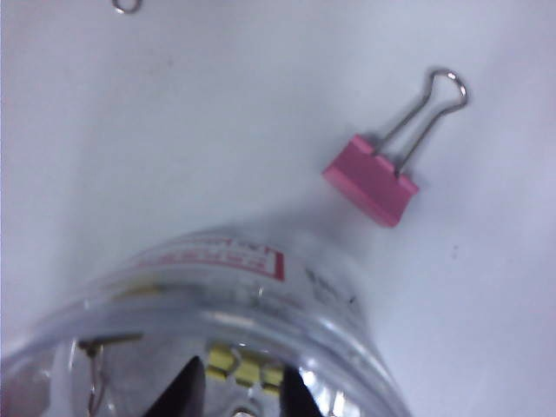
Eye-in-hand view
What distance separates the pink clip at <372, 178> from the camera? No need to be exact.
about 0.12 meters
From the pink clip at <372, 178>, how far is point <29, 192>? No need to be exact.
about 0.10 meters
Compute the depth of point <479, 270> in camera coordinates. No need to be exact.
about 0.13 meters
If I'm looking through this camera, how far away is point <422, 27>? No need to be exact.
about 0.12 meters
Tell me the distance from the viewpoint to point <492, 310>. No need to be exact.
about 0.13 meters
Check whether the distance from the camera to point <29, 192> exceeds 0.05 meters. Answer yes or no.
yes
